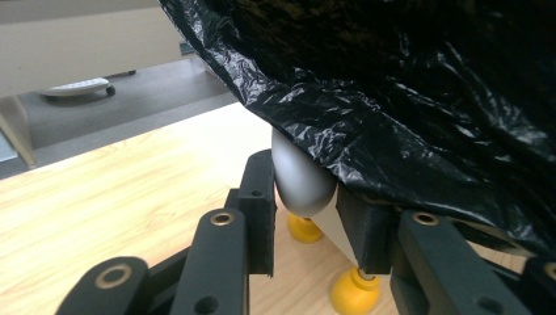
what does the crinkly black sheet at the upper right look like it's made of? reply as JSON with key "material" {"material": "plastic"}
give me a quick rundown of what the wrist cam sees Dark gripper fingers are closed around or right beside a pale grey rounded piece, over a light wood-look tabletop. A shiny black crinkled sheet covers much of the upper right, and some yellow rounded parts show below. Grey floor and some furniture are visible in the background.
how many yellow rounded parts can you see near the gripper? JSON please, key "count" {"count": 2}
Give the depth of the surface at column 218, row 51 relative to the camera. 8.5 cm.
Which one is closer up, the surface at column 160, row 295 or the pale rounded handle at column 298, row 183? The surface at column 160, row 295.
